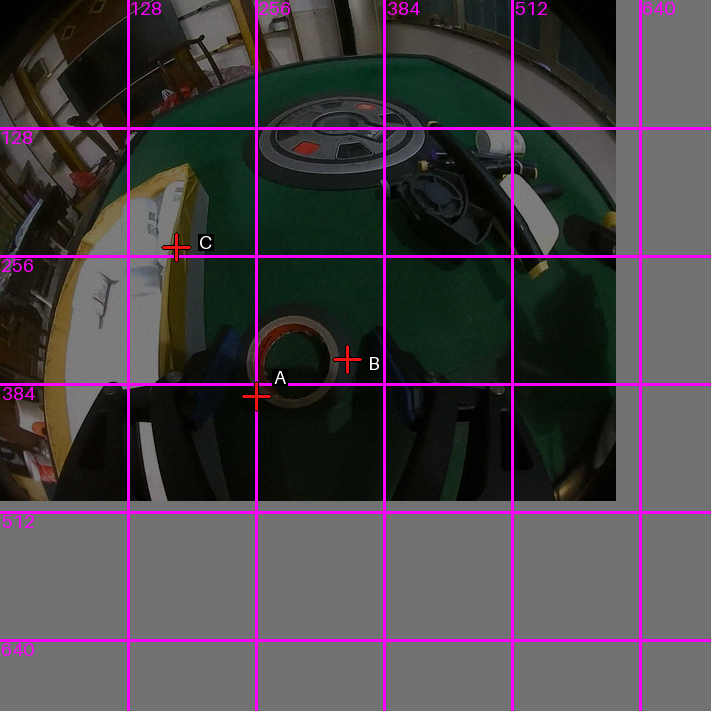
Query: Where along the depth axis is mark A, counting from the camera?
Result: 112 millimetres
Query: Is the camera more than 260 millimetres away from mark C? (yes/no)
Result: no
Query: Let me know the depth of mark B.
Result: 111 millimetres
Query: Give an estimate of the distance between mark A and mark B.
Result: 55 millimetres
